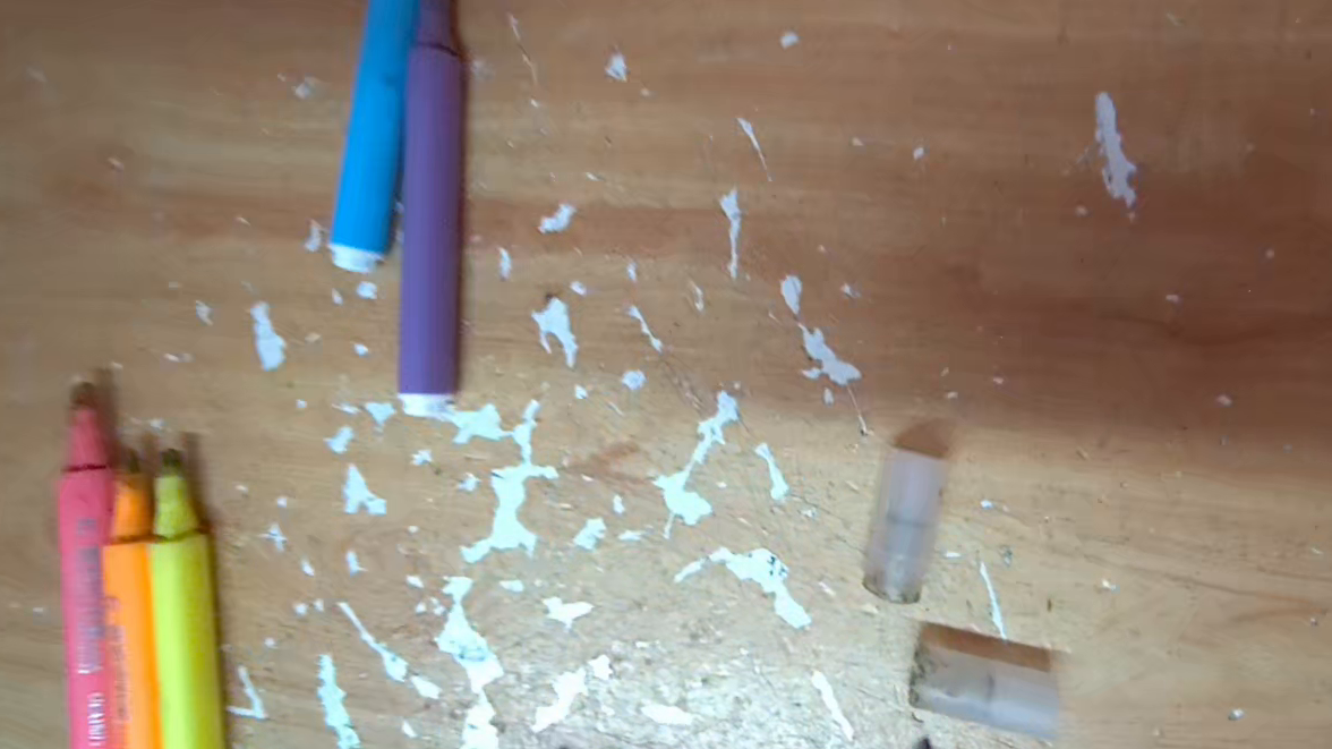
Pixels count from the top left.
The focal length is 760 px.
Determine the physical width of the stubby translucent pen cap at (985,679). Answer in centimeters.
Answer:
2.2 centimeters.
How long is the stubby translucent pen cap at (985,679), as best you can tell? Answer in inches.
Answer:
1.5 inches.
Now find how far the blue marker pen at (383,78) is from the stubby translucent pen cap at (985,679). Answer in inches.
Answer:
8.9 inches.
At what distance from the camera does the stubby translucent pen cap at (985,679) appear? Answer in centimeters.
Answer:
19.4 centimeters.
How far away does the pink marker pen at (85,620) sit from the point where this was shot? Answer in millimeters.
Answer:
234 millimeters.
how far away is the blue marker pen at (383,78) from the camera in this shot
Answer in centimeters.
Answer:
22.1 centimeters.
